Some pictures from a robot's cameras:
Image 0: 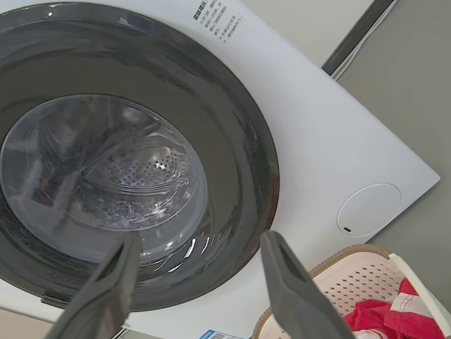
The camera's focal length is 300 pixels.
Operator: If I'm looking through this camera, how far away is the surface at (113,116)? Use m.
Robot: Looks like 0.418 metres.
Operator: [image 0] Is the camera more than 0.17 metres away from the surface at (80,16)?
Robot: yes
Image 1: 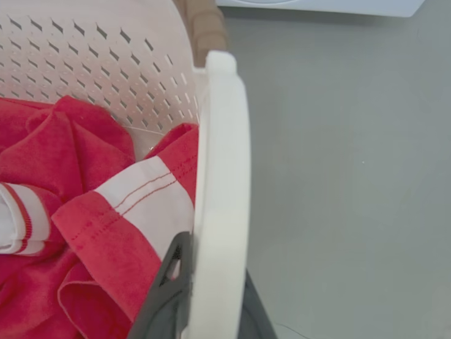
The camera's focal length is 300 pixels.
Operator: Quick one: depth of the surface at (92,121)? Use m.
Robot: I'd estimate 0.183 metres.
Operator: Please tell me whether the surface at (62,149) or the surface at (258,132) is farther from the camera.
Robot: Farther: the surface at (258,132)
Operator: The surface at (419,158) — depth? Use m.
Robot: Close to 0.226 metres.
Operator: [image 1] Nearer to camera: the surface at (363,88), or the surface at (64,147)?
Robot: The surface at (64,147) is closer to the camera.
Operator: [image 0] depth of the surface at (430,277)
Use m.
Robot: 0.482 metres.
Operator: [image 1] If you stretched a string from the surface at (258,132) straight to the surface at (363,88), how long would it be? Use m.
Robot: Somewhere around 0.086 metres.
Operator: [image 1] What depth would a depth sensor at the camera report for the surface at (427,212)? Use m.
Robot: 0.218 metres or so.
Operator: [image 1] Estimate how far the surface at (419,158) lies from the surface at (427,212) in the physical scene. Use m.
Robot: ~0.039 metres
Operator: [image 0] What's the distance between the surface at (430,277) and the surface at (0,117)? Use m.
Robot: Just about 0.651 metres.
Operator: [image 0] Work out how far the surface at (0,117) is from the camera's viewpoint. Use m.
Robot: 0.345 metres, roughly.
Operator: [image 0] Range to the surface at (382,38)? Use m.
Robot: I'd estimate 0.827 metres.
